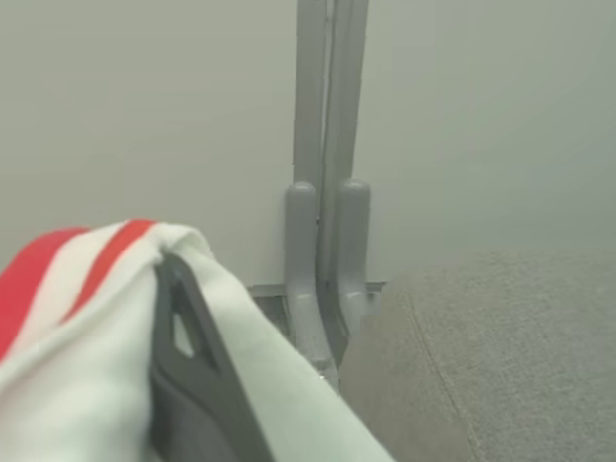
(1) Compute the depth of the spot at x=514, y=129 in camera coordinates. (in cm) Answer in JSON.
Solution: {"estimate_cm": 87.6}
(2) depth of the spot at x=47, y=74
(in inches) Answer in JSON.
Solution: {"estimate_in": 28.8}
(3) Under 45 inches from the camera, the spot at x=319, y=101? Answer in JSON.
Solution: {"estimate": true}
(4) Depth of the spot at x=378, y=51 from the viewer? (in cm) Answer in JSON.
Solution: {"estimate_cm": 79.6}
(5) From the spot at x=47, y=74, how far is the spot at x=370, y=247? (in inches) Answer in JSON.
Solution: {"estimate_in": 18.8}
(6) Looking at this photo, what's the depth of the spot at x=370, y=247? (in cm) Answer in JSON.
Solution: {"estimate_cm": 92.8}
